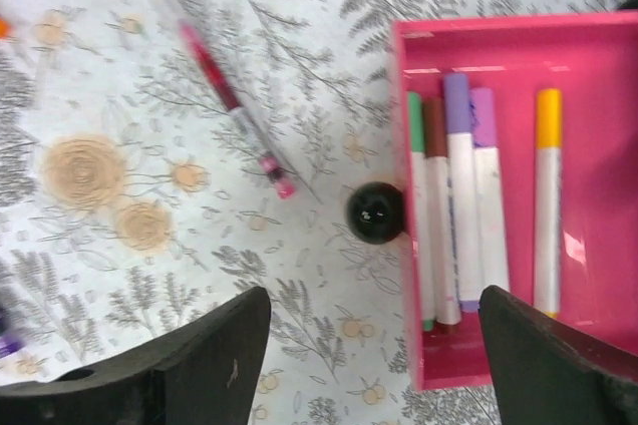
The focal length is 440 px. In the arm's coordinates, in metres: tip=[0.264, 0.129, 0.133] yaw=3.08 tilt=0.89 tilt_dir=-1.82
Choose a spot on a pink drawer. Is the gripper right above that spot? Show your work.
Pink drawer: pixel (629, 197)
Spot straight below the gripper: (331, 270)
Gap right in the picture ≈ 0.156 m
Gap up in the picture ≈ 0.042 m
Picture right, in the arm's axes = (cos(yaw), sin(yaw)) = (cos(3.08), sin(3.08)) = (-0.998, 0.062)
Picture up, in the arm's axes = (-sin(yaw), cos(yaw)) = (-0.062, -0.998)
Move = gap right · picture right + gap up · picture up = 0.156 · (-0.998, 0.062) + 0.042 · (-0.062, -0.998) = (-0.158, -0.032) m
New position = tip + move = (0.264, 0.129) + (-0.158, -0.032) = (0.106, 0.097) m
Length of the move = √((-0.158)² + (-0.032)²) = 0.161 m
Lined up (within 0.02 m)? 0.161 ≥ 0.02, so no
